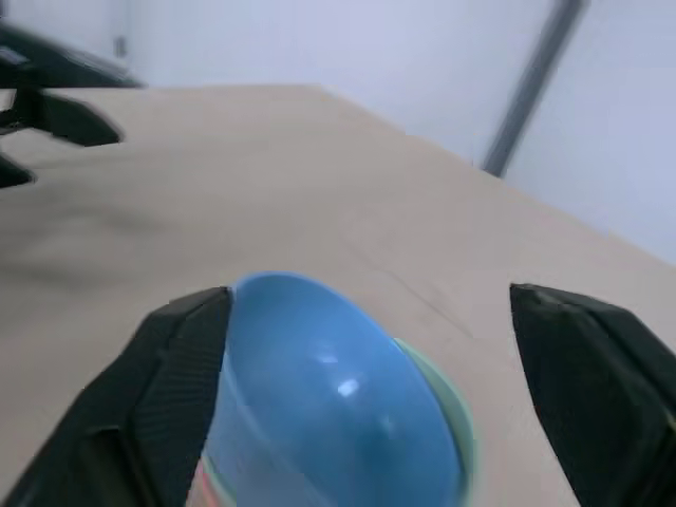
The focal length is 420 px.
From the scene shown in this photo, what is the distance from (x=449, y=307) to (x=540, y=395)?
30.7cm

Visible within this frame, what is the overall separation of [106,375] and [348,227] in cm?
39.5

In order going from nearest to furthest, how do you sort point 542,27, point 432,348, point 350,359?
point 350,359 < point 432,348 < point 542,27

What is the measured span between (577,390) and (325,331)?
0.179 metres

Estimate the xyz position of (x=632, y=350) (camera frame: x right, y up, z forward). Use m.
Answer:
(0.047, -0.015, 0.065)

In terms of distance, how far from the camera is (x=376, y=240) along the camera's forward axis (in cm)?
44.7

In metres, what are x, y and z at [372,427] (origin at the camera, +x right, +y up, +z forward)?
(0.022, -0.096, 0.228)

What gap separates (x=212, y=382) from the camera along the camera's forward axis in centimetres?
8.8

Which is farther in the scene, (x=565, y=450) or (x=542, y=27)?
(x=542, y=27)

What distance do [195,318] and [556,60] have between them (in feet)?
2.954

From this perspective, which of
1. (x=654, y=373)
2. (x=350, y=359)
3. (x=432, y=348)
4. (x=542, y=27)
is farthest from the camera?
(x=542, y=27)

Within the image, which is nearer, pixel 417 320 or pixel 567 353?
pixel 567 353

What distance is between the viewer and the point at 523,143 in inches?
32.77

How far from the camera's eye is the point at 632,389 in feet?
0.198

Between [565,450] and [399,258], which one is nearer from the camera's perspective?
[565,450]

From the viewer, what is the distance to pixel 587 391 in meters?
0.069

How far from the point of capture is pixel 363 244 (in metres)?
0.435

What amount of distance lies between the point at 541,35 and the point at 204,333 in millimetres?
906

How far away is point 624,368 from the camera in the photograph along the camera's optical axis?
63 millimetres

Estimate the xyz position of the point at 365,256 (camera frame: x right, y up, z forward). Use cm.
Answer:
(3.3, -0.3, 41.8)

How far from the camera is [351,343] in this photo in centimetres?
24.2

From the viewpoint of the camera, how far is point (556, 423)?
78 mm

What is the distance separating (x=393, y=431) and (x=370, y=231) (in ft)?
0.868
